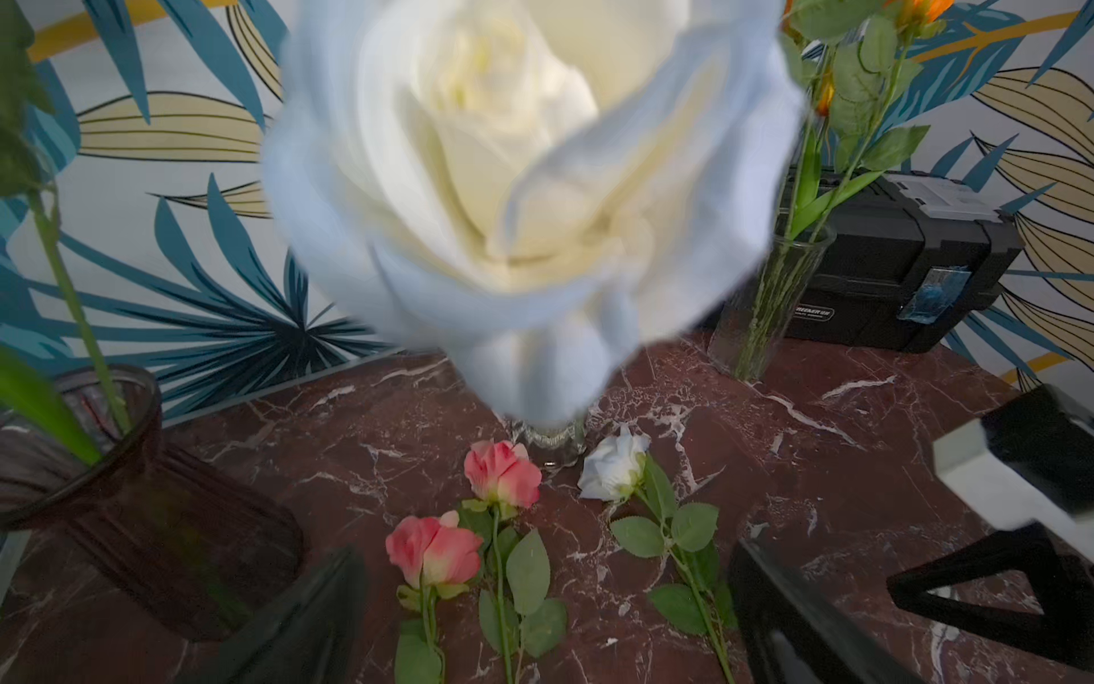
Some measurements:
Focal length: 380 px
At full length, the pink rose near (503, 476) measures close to eight centimetres.
